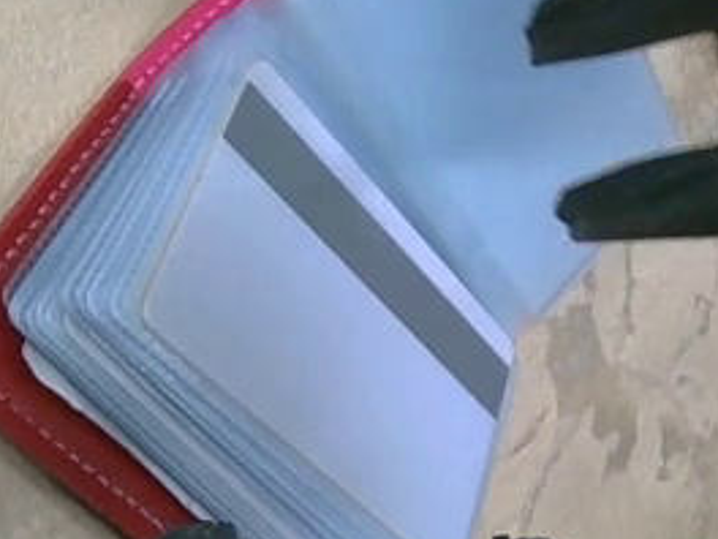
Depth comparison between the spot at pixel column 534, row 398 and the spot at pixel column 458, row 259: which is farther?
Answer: the spot at pixel column 534, row 398
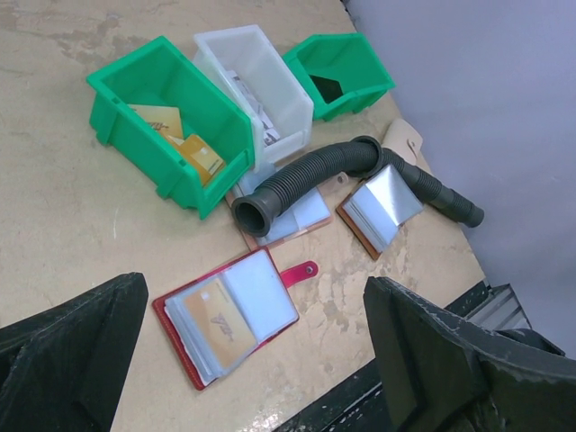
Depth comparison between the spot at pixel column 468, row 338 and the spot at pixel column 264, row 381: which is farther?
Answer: the spot at pixel column 264, row 381
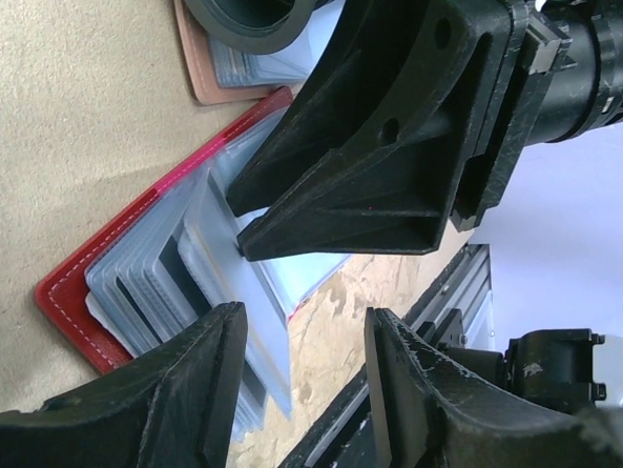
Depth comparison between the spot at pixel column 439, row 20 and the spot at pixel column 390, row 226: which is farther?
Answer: the spot at pixel column 390, row 226
